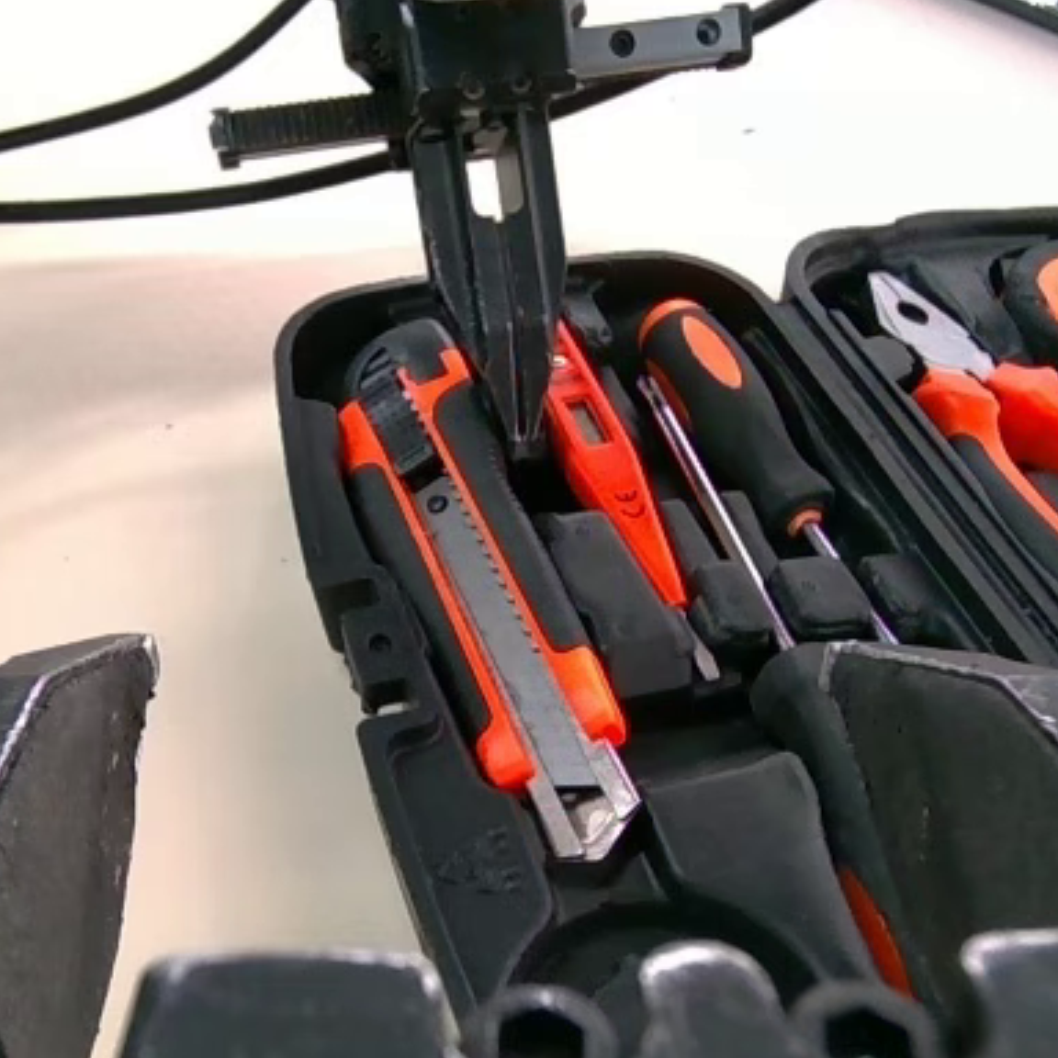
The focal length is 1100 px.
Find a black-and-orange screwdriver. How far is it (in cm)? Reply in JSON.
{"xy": [698, 367], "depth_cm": 27.6}
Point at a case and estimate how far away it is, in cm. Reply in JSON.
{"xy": [993, 748], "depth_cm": 7.5}
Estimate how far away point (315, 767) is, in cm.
22.8
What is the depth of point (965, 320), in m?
0.299
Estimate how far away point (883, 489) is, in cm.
25.5
